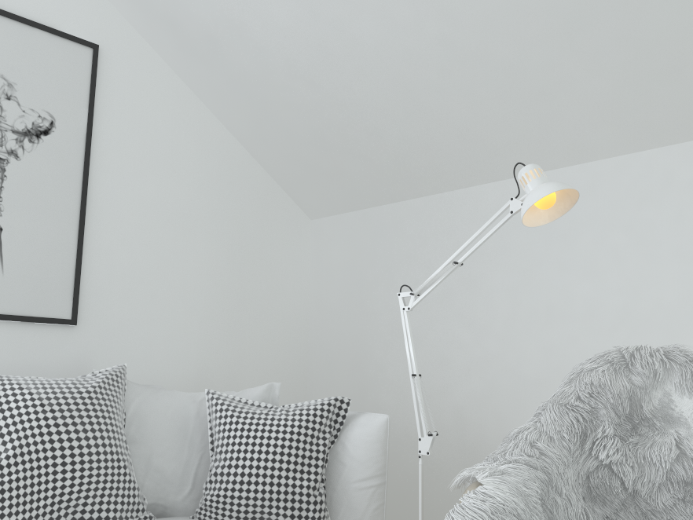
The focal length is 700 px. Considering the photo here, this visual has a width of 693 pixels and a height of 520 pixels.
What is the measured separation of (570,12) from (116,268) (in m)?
1.79

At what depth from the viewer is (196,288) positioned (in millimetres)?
2867

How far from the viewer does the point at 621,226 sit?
7.63 ft

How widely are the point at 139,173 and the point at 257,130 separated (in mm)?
553

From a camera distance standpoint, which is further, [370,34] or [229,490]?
[370,34]

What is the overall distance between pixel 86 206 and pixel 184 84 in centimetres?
72

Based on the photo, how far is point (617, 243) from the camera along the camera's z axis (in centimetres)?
233

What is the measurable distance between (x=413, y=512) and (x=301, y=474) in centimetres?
93

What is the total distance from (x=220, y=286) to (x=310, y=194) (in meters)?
0.62

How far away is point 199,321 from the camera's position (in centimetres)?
286

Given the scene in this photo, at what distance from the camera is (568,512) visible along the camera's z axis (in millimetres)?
1491

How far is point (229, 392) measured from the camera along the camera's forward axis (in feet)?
7.64

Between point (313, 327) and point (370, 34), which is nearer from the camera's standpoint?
point (370, 34)

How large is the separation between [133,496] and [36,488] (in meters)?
0.29

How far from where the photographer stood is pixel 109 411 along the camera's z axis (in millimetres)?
1999

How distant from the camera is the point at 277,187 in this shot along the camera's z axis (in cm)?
325

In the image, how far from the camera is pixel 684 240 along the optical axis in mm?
2181

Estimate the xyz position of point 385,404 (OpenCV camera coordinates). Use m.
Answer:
(0.16, 0.61, 2.92)

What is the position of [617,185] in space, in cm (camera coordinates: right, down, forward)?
(90, -25, 235)

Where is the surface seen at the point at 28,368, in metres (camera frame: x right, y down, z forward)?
(-1.08, 0.37, 2.34)

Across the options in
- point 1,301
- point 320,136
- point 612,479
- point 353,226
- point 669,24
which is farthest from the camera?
point 353,226

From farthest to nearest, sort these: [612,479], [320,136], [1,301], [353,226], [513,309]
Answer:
[353,226] > [320,136] > [513,309] > [1,301] > [612,479]
